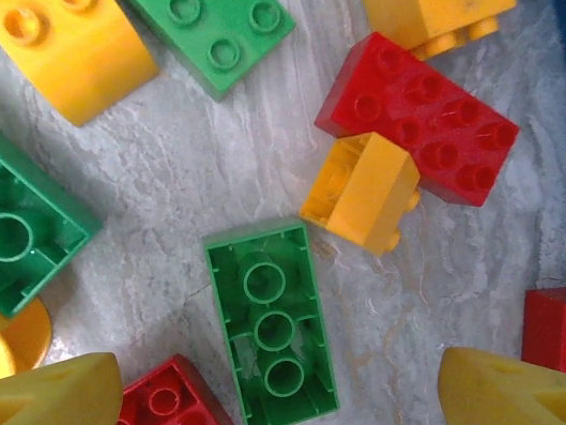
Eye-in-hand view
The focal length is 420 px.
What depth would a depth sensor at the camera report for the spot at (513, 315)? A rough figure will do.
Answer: 18 centimeters
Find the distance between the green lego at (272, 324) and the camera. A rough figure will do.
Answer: 14 centimeters
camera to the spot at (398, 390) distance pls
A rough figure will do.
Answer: 17 centimeters
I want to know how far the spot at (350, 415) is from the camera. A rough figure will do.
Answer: 16 centimeters
